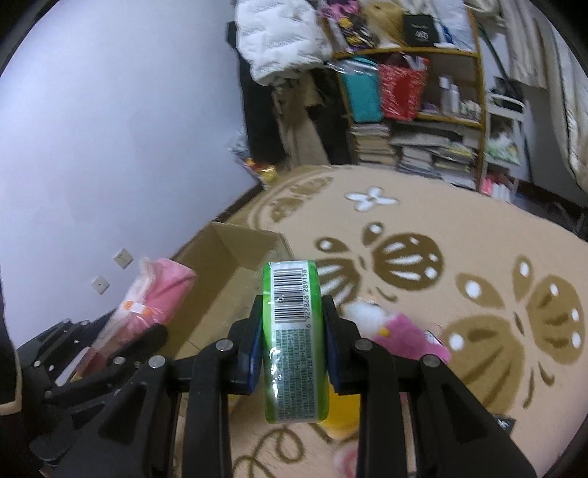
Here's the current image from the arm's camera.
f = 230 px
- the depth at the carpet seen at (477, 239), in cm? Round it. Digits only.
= 30
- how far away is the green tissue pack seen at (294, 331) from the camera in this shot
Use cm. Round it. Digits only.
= 9
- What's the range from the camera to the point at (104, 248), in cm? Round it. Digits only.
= 87
